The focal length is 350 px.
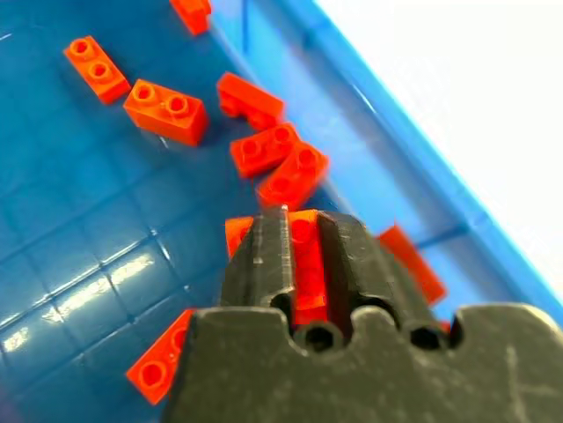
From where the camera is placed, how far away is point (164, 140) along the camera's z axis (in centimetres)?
16.6

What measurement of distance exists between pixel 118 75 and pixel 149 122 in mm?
33

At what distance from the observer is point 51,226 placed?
0.153 meters

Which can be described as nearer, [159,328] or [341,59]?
[341,59]

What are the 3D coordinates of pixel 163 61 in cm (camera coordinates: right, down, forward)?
(-5.9, -7.7, 17.9)

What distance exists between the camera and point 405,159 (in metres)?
0.108

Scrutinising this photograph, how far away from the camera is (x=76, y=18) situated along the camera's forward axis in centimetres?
18.6

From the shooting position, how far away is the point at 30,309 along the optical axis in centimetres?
14.2

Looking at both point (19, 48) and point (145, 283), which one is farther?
point (19, 48)

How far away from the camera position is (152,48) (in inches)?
7.13

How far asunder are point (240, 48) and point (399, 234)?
0.119 metres

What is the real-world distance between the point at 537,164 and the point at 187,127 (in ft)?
0.543

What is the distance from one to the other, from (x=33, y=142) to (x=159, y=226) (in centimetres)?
7.7

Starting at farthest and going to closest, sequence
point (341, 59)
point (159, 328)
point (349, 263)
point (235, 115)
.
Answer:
point (235, 115) > point (159, 328) > point (341, 59) > point (349, 263)

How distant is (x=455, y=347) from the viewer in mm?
54

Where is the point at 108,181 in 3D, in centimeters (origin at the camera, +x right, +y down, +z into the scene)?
(-7.8, -1.4, 15.9)

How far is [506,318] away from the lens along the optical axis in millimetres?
57

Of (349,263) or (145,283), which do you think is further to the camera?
(145,283)

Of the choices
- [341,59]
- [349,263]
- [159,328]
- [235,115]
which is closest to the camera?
[349,263]

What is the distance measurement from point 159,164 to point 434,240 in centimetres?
12.1

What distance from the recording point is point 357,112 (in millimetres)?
116

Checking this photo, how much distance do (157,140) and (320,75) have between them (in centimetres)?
8.6

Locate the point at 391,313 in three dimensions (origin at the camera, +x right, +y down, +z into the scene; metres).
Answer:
(0.022, 0.020, 0.066)
